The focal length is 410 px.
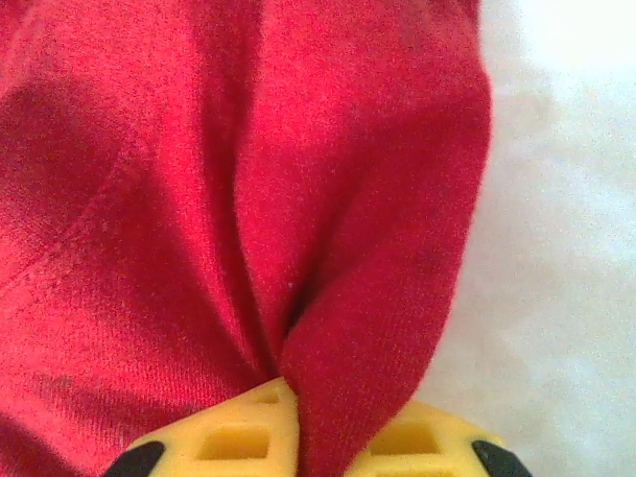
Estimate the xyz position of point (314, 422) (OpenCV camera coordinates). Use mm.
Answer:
(-1, 30, 67)

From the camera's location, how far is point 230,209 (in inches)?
3.57

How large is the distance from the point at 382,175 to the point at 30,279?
87 millimetres

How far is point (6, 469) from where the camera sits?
104mm

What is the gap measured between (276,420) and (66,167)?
7.8cm

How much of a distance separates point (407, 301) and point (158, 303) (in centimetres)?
5.7

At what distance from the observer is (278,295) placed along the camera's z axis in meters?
0.086

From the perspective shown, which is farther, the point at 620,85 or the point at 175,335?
the point at 175,335

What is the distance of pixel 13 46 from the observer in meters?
0.101

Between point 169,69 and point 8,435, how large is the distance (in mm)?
102

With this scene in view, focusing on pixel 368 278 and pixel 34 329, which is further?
pixel 34 329

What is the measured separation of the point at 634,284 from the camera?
7.4 cm

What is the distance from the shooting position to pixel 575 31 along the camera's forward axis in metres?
0.074

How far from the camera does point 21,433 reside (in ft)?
0.342

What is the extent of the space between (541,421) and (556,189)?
46 mm

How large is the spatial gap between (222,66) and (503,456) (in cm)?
9.0

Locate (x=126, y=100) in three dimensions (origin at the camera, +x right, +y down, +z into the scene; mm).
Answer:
(-45, -32, 96)

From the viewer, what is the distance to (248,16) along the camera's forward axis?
87mm

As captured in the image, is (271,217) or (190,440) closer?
(190,440)

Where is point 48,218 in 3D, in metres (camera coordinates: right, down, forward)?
(-0.065, -0.005, 0.098)

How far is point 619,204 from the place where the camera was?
0.074 m
